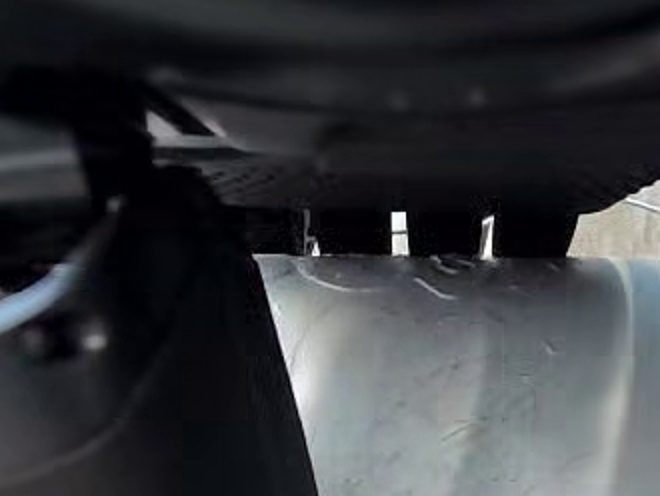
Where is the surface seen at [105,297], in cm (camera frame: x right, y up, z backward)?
(-1.7, -0.4, -4.9)

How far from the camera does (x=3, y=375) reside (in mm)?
48

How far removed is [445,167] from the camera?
74mm

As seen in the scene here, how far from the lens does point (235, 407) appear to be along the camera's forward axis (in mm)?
59

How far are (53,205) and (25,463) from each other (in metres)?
0.020

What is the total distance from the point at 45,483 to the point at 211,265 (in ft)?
0.069

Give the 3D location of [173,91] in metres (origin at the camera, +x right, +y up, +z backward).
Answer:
(-0.014, 0.014, -0.058)

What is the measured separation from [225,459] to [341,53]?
0.125ft

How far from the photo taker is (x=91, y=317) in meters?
0.049

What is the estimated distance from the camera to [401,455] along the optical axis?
83 mm

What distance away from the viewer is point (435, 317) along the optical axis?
0.090m

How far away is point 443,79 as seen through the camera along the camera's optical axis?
2.14 inches

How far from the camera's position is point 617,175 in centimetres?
7.5

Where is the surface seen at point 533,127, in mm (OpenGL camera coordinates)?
(21, 12, -60)

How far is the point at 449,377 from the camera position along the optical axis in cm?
8.5

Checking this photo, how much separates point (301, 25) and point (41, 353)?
32mm
